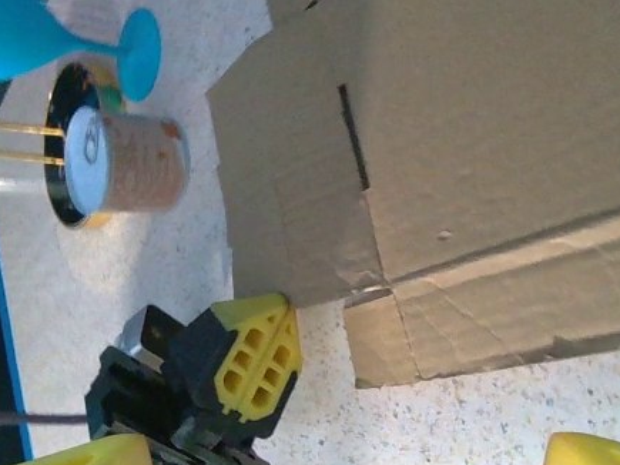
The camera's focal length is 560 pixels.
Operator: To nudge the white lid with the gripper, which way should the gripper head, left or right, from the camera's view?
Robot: left
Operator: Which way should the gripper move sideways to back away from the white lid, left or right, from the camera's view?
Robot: right
